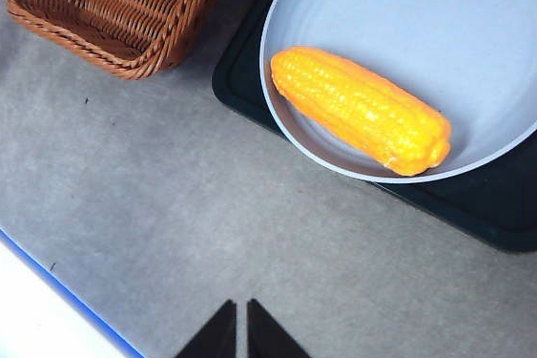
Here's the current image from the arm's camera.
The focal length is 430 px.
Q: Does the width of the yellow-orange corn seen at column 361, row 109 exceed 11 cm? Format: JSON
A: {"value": false}
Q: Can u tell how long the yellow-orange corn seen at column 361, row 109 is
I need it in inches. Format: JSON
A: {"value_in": 5}
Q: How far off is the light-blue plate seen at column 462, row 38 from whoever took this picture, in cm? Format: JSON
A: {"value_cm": 29}
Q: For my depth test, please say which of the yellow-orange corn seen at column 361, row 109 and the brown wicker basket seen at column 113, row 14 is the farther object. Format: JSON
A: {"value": "brown wicker basket"}
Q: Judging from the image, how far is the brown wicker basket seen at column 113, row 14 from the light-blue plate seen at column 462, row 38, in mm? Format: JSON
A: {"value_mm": 304}
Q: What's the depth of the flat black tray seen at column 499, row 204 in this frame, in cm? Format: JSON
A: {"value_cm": 27}
